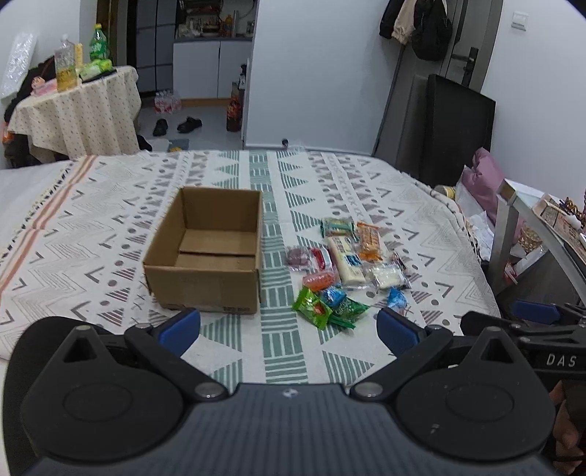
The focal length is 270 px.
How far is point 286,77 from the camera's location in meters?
1.434

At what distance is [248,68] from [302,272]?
1492mm

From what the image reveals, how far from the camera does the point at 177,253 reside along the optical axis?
45.9 centimetres

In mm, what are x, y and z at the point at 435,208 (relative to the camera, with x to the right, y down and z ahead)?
(379, -94, 629)

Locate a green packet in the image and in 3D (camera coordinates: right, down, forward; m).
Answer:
(311, 307), at (0.034, 0.092, 0.394)

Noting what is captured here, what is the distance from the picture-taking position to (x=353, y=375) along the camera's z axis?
34.1 centimetres

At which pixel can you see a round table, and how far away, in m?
[73, 113], 0.653 m

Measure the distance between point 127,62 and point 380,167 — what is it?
10.966 feet

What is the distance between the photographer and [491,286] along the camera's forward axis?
24.70 inches

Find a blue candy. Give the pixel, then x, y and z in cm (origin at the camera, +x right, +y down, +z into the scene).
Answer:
[397, 297], at (18.0, 8.8, 42.1)

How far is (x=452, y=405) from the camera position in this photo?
0.047 metres

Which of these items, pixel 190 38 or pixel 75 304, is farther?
pixel 190 38

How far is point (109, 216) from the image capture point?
1.739 ft

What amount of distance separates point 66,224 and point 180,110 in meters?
2.337

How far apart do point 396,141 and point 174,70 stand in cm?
223.5

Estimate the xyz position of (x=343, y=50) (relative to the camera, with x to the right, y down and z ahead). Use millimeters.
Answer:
(334, -1183, 1334)

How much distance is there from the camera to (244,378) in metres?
0.323

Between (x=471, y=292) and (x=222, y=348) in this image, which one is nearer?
(x=222, y=348)

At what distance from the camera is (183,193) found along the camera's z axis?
0.470 m

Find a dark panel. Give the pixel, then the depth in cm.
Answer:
(457, 131), 77.1 cm

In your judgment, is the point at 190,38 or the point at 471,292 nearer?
the point at 471,292

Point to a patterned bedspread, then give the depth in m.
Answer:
(110, 234), 0.484 m

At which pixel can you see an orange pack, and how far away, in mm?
[368,237], 543 mm
